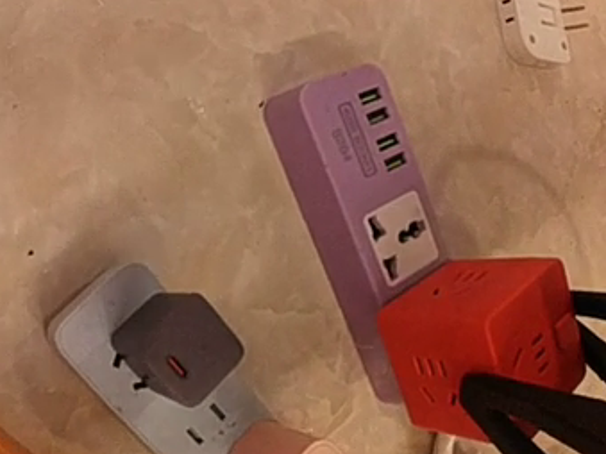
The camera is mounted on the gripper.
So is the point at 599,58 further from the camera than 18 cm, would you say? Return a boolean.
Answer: true
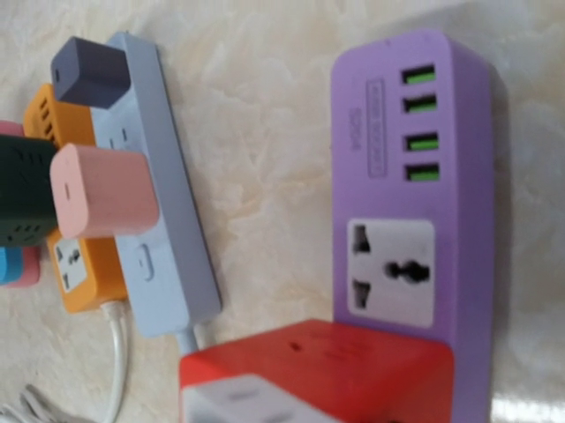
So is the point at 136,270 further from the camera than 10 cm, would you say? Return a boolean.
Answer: true
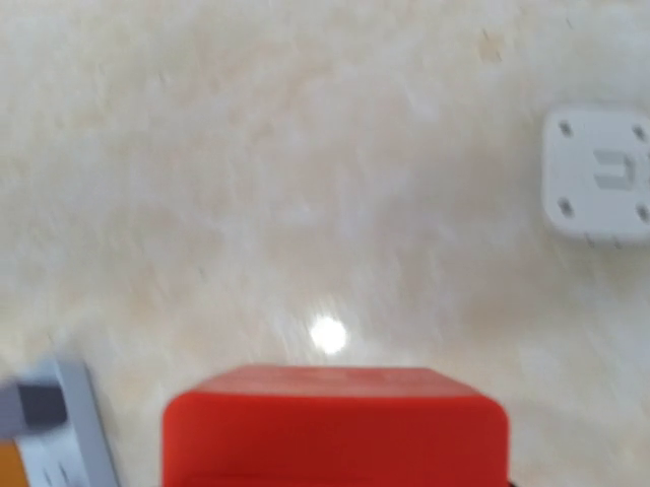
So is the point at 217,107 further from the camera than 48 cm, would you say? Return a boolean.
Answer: false
